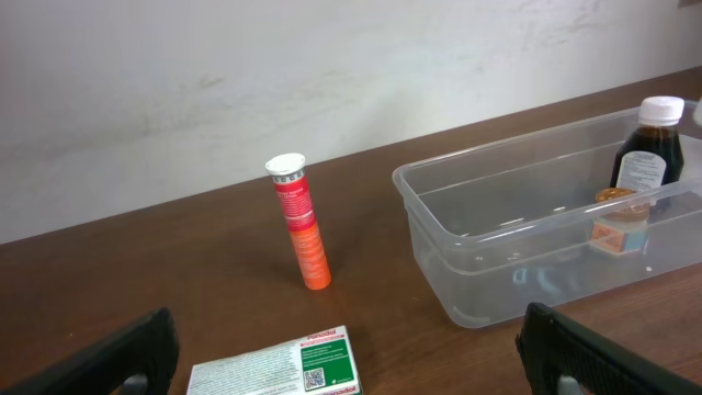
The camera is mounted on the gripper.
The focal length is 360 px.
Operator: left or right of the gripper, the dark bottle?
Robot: Right.
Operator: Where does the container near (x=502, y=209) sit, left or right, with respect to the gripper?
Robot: Right.
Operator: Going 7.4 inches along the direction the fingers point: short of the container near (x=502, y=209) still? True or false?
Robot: True.
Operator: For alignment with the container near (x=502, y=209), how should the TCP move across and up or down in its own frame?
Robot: Right by 6.4 inches and down by 4.2 inches.
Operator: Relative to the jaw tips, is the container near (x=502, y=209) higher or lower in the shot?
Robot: Higher.
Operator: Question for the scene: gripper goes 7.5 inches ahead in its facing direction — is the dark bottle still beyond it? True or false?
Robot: True.
